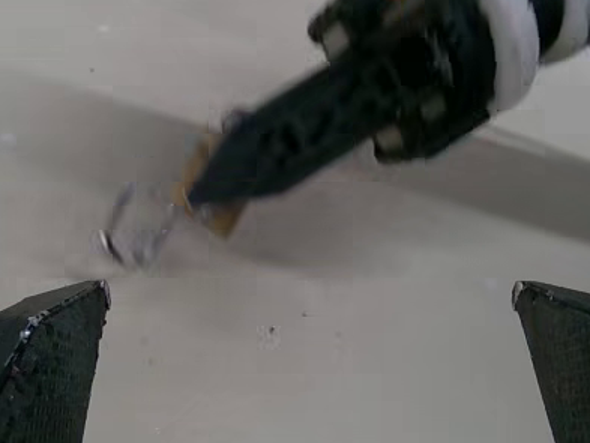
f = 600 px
Q: Which one's further back, the spot at (x=186, y=388) or the shackle located at (x=138, y=227)?
A: the spot at (x=186, y=388)
B: the shackle located at (x=138, y=227)
A: B
Q: Which one's further back, the spot at (x=59, y=392) or the spot at (x=195, y=365)?
A: the spot at (x=59, y=392)
B: the spot at (x=195, y=365)
A: B
Q: Which one's further back, the spot at (x=551, y=179) or the spot at (x=383, y=122)?
A: the spot at (x=551, y=179)
B: the spot at (x=383, y=122)
A: A
Q: Which one's further back, the spot at (x=568, y=389) or the spot at (x=57, y=212)?
A: the spot at (x=568, y=389)
B: the spot at (x=57, y=212)
A: B
